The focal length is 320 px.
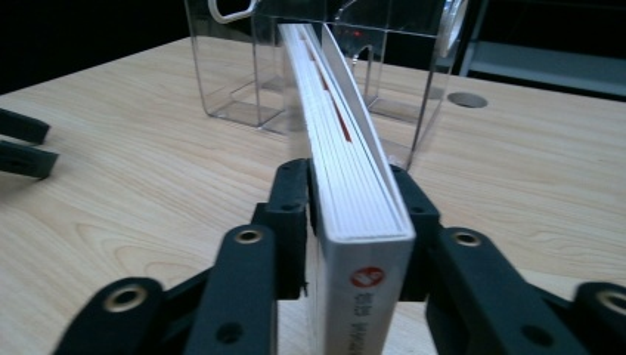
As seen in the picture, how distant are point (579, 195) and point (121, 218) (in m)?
0.37

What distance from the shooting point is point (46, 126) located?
0.32 meters

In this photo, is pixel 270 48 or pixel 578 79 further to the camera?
pixel 578 79

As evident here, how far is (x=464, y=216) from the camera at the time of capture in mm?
243

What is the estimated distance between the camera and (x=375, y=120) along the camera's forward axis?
36.9 centimetres

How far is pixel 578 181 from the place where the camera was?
279 millimetres

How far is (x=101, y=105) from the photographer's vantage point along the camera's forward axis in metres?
0.40

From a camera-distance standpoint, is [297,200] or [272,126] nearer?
[297,200]

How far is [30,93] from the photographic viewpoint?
427mm

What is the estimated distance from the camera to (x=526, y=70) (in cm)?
154.7

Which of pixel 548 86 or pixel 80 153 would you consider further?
pixel 548 86

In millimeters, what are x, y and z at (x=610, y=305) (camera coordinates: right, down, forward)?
(51, 22, 55)

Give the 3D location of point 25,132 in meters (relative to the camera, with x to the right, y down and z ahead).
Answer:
(-0.281, -0.044, 0.312)

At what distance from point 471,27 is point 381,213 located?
5.983 feet

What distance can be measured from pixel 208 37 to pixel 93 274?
252 millimetres

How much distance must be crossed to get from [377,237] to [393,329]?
13.3cm

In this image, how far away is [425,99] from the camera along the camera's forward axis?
0.792ft

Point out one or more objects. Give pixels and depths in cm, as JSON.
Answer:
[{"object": "book", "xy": [347, 161], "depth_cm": 8.7}]
